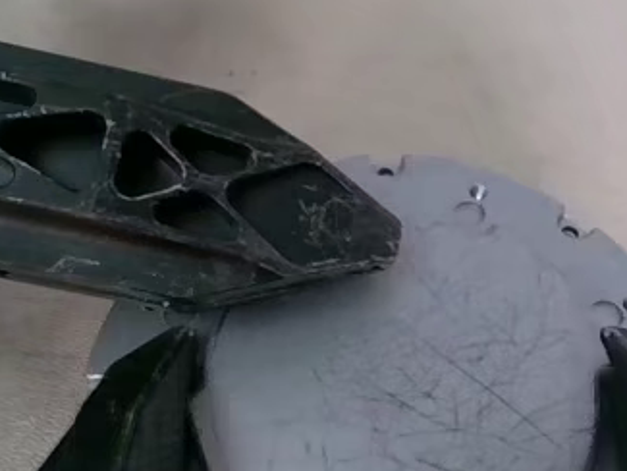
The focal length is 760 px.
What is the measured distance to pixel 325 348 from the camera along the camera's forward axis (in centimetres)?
9.8

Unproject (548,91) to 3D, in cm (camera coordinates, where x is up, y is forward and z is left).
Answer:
(3.6, 19.1, -5.9)

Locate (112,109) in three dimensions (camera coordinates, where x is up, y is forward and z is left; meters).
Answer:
(0.015, 0.091, 0.024)

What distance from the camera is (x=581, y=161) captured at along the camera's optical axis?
0.18 metres

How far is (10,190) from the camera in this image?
8.7 cm

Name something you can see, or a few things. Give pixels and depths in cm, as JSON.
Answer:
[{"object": "lid", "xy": [417, 417], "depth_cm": 9.4}]

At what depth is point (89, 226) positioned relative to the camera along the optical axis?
9.0 cm

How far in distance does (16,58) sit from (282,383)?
5.1 centimetres

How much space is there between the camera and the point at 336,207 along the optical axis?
9.8cm

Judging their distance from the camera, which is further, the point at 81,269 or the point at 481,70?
the point at 481,70

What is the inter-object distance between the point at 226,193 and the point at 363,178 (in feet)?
0.09

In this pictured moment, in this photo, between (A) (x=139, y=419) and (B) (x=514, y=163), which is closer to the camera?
(A) (x=139, y=419)

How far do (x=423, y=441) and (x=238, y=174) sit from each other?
4.0cm

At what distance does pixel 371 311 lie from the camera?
10.1 cm

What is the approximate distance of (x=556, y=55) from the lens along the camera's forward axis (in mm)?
197

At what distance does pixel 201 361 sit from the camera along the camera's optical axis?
9.8cm

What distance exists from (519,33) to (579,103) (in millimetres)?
26
